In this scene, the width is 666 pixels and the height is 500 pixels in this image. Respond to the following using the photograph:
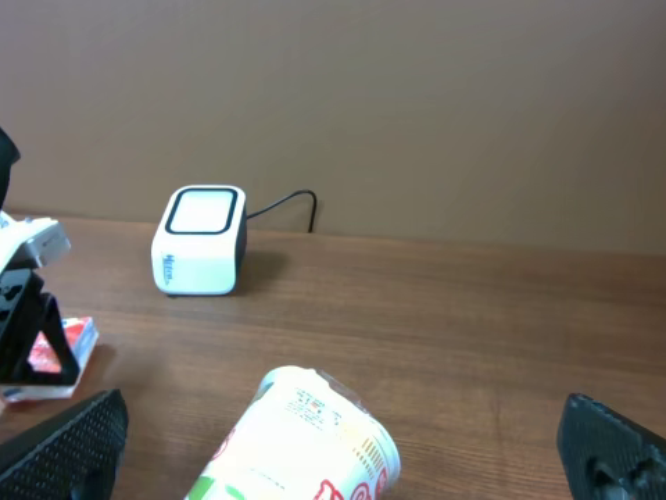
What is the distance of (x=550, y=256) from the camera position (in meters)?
0.59

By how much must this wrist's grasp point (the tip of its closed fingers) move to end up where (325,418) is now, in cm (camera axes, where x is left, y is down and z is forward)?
(0.6, 5.2, 13.5)

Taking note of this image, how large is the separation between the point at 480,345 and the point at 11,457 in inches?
16.03

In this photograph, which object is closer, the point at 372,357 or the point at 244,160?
the point at 372,357

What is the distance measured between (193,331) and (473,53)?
439 millimetres

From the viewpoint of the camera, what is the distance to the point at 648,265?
567 mm

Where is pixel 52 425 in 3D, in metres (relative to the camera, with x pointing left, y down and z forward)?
(0.046, 0.029, 0.075)

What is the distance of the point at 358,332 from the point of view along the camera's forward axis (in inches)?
17.25

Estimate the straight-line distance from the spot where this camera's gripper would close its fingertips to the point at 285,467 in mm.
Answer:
135

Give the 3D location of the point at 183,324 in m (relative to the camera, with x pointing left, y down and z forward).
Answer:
(0.148, 0.074, 0.450)

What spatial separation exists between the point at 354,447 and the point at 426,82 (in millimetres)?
451

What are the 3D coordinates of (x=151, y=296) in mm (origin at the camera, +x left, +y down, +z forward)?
(199, 51, 499)

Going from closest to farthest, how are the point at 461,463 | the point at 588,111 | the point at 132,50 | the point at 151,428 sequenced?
the point at 461,463 < the point at 151,428 < the point at 588,111 < the point at 132,50

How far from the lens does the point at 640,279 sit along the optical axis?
0.53 m

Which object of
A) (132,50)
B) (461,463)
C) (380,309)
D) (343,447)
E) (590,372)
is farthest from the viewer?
(132,50)

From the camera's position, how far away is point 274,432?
0.22 metres

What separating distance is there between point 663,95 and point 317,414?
0.55 metres

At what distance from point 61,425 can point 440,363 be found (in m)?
0.36

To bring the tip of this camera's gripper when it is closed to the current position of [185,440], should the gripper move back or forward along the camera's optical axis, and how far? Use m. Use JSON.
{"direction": "forward", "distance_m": 0.226}

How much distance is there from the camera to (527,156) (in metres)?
0.56

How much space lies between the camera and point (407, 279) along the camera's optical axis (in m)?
0.53

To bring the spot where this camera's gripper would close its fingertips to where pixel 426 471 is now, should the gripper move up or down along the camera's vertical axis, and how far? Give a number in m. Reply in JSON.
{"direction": "down", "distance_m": 0.113}

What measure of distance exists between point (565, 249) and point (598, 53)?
249mm

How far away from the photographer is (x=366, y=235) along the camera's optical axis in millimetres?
647

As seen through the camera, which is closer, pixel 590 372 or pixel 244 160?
pixel 590 372

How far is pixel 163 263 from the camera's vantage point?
0.48m

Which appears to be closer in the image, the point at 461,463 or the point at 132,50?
the point at 461,463
